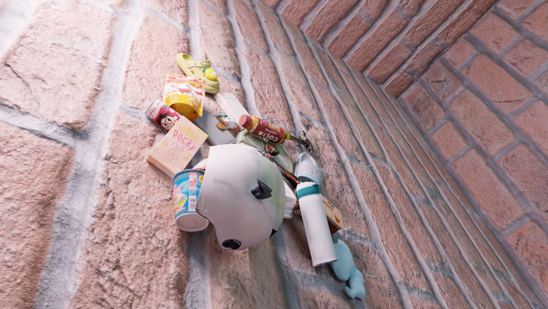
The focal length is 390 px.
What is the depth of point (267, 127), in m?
1.258
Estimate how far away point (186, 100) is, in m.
1.115
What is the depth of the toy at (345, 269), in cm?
109.9
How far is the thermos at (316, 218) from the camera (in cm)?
106.8
